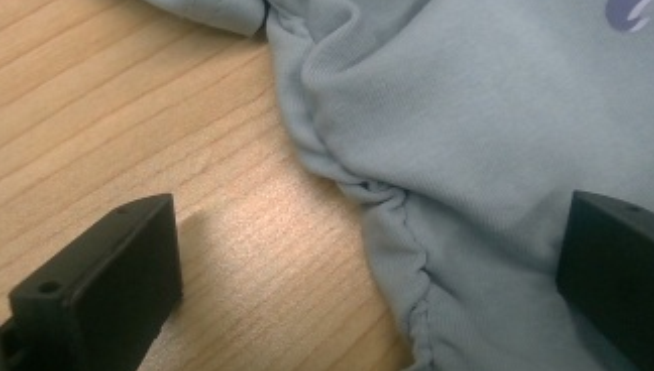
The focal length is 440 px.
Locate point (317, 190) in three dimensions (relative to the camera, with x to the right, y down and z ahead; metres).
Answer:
(-0.002, 0.001, 0.108)

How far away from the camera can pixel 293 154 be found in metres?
0.110

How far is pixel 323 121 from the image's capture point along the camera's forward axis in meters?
0.092

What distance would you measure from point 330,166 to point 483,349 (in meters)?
0.048

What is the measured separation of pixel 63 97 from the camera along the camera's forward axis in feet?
0.370

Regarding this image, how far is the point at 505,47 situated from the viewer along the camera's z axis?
0.096 meters

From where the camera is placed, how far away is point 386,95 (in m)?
0.092

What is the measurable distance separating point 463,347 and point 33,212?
0.339 ft

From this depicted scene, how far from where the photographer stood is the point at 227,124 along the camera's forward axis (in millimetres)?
112

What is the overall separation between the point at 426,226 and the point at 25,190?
3.81 inches

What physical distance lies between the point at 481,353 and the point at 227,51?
94 millimetres

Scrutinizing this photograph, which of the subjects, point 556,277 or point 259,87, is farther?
point 259,87

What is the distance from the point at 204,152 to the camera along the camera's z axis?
11.0cm

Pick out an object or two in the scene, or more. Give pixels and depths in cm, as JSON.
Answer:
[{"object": "grey T-shirt", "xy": [519, 148], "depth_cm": 9.1}]

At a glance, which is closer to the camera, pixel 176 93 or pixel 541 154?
pixel 541 154

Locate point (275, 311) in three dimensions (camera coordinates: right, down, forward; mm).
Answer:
(-12, 29, 102)

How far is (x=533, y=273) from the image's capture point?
9.0 centimetres
